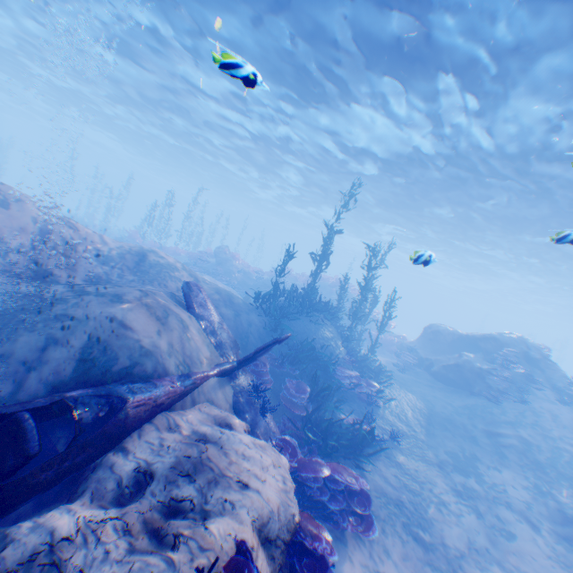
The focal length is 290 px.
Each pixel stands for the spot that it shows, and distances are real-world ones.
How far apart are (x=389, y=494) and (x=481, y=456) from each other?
5134 millimetres

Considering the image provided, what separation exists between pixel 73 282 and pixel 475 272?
157ft

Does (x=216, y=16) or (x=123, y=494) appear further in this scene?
(x=216, y=16)

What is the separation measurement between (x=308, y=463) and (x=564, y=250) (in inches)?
1097

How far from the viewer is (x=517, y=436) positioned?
37.8 feet

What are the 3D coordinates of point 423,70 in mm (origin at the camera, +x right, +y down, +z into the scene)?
(5299, -8337, 11047)

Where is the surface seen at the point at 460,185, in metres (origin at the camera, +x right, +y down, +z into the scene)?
(11.38, -6.58, 18.72)

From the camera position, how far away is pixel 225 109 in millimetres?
20266

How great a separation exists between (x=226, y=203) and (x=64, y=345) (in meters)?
65.1

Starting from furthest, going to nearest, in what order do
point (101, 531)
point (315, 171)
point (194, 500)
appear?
point (315, 171), point (194, 500), point (101, 531)

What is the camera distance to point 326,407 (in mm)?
9195

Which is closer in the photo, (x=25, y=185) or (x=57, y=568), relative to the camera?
(x=57, y=568)

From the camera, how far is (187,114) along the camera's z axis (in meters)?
23.5

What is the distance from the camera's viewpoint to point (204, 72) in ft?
54.7

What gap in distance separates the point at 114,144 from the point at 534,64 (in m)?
53.9

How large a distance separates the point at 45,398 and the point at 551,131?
17.9 meters

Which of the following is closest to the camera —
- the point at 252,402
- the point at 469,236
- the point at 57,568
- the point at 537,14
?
the point at 57,568

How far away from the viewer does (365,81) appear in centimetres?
1270

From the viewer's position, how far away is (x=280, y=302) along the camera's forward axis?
1376 centimetres

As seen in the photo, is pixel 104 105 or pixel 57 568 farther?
pixel 104 105

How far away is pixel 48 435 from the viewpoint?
4.07 meters

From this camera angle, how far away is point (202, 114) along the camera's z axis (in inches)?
881

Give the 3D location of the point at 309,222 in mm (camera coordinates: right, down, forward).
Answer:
(4067, -11402, 51031)
